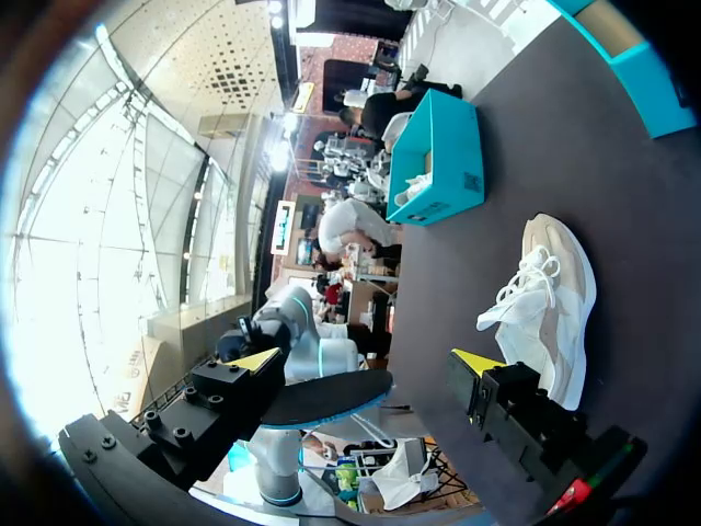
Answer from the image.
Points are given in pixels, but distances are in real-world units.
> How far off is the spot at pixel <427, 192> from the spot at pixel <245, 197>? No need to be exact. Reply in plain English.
The direct distance between the spot at pixel <245, 197> and the spot at pixel <427, 192> works out to 6.4 metres.
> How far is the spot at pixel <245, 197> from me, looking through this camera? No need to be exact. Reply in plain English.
From where the picture was taken, the spot at pixel <245, 197> is about 5.5 metres away.
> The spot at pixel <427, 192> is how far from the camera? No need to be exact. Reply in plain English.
The camera is separated from the spot at pixel <427, 192> by 0.5 metres.
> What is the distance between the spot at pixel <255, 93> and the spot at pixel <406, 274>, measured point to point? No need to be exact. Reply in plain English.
In the real scene, the spot at pixel <255, 93> and the spot at pixel <406, 274> are separated by 6.5 metres, point to point.
